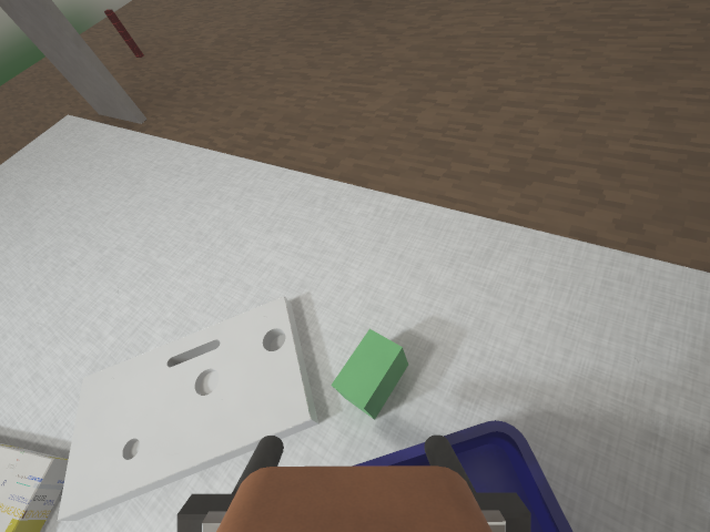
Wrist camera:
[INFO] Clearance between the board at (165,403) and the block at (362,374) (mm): 22
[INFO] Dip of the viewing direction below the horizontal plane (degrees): 53
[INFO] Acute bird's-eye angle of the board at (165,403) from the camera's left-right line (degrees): 18
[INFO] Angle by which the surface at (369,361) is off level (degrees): 0
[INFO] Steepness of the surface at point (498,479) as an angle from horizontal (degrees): 0
